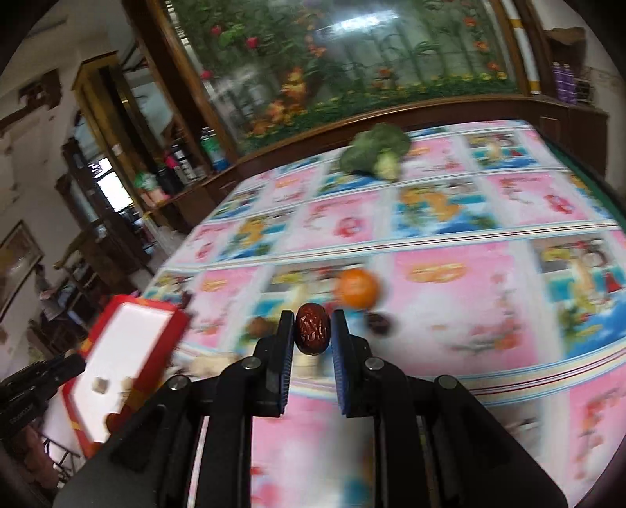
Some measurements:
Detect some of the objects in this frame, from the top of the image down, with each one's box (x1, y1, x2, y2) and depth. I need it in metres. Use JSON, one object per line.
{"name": "black bottle", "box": [171, 142, 199, 182], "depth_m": 1.574}
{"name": "black bottle", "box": [155, 165, 185, 197], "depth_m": 1.502}
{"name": "orange fruit", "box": [335, 268, 380, 310], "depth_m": 0.185}
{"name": "dark brown dried fruit", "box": [295, 303, 331, 355], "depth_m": 0.113}
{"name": "dark brown dried fruit", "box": [365, 313, 392, 336], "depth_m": 0.165}
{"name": "dark brown dried fruit", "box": [246, 316, 275, 338], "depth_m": 0.205}
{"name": "beige ginger piece", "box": [189, 353, 239, 378], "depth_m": 0.210}

